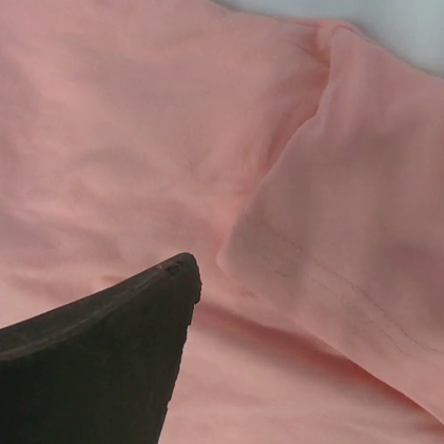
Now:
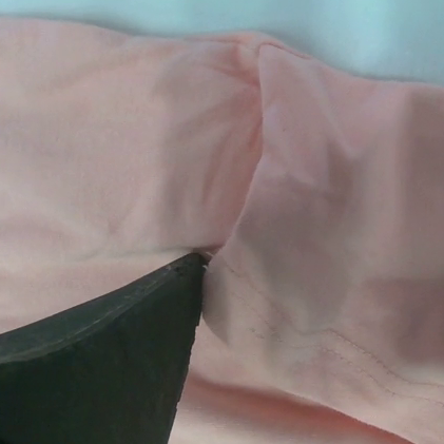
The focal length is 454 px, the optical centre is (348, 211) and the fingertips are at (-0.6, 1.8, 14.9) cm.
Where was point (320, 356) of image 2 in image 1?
[341, 309]
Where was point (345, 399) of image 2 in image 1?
[361, 352]
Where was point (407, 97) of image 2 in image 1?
out of view
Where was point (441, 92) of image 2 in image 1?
out of view
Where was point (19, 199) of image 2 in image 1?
[120, 133]
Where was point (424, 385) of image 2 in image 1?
[435, 352]
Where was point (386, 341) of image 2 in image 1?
[404, 305]
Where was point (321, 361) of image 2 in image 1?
[342, 313]
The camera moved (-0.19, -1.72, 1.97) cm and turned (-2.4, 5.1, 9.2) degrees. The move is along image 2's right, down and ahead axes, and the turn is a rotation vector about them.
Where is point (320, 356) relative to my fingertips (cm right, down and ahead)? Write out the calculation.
Match in image 1: (341, 309)
Lens distortion: small
Without the rotation = (341, 309) rotated by (2.4, -5.1, -9.2) degrees = (315, 293)
Parallax in y = 293 - 356 = -63 px
Pixels from centre = 293 - 211 = 82 px
Depth = (focal length * move down - pixels from centre * move ahead) / parallax = (454 * (-1.72) - 82 * 1.97) / (-63) = (-780.88 - 161.54) / (-63) = -942.42 / (-63) = 15.0 cm
Right of the camera = (x - centre x) * depth / focal length = (320 - 348) * 15.0 / 454 = -0.9 cm
Down from the camera = (y - centre y) * depth / focal length = (356 - 211) * 15.0 / 454 = 4.8 cm
From the fingertips = (right, down, depth) - fingertips = (-0.9, 4.8, 15.0) - (-0.6, 1.8, 14.9) = (-0.3, 3.0, 0.1) cm
Between the fingers? no
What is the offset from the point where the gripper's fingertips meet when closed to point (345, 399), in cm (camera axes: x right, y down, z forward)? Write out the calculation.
Match in image 1: (361, 352)
Lens distortion: small
Without the rotation = (361, 352) rotated by (2.4, -5.1, -9.2) degrees = (341, 331)
Parallax in y = 331 - 399 = -68 px
Pixels from centre = 331 - 211 = 120 px
Depth = (focal length * move down - pixels from centre * move ahead) / parallax = (454 * (-1.72) - 120 * 1.97) / (-68) = (-780.88 - 236.4) / (-68) = -1017.28 / (-68) = 15.0 cm
Right of the camera = (x - centre x) * depth / focal length = (345 - 348) * 15.0 / 454 = -0.1 cm
Down from the camera = (y - centre y) * depth / focal length = (399 - 211) * 15.0 / 454 = 6.2 cm
From the fingertips = (right, down, depth) - fingertips = (-0.1, 6.2, 15.0) - (-0.6, 1.8, 14.9) = (0.5, 4.4, 0.1) cm
Between the fingers? no
